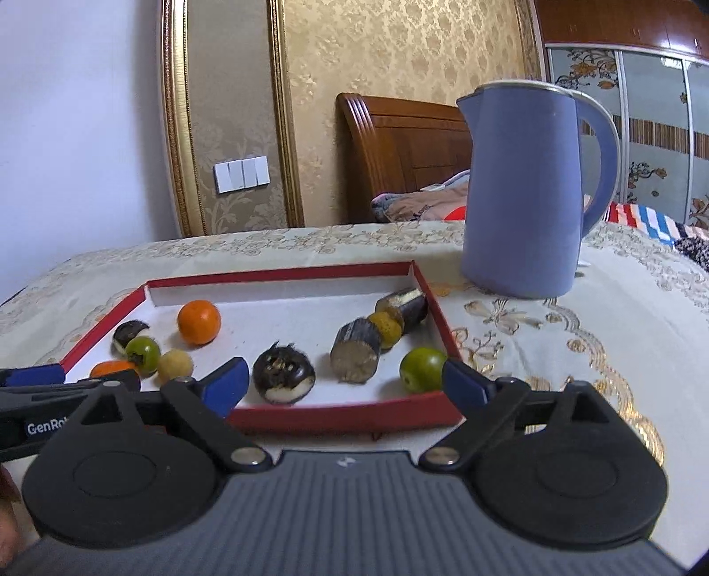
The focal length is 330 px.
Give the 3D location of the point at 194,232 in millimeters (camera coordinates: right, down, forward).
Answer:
(-437, -143, 874)

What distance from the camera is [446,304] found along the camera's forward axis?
1.043 ft

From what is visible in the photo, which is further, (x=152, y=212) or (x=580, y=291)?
(x=152, y=212)

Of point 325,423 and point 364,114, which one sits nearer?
point 325,423

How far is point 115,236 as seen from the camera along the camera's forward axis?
800 millimetres

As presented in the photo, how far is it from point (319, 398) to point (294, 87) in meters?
1.082

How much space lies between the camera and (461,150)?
1476 millimetres

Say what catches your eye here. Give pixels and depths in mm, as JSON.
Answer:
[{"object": "blue kettle", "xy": [527, 195], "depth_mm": 286}, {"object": "green fruit", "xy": [421, 368], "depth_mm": 194}]

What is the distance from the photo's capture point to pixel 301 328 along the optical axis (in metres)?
0.295

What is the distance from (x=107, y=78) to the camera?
2.066 feet

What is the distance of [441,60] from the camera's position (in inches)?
54.30

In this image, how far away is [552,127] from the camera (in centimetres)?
25.4

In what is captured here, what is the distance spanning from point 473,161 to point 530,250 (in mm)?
119

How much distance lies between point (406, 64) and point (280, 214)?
0.940 metres

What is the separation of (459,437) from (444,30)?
1947mm

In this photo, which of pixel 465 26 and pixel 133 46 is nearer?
pixel 133 46

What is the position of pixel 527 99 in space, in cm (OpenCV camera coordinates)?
(17.6, -17.8, 25.0)

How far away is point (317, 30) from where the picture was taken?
0.956m
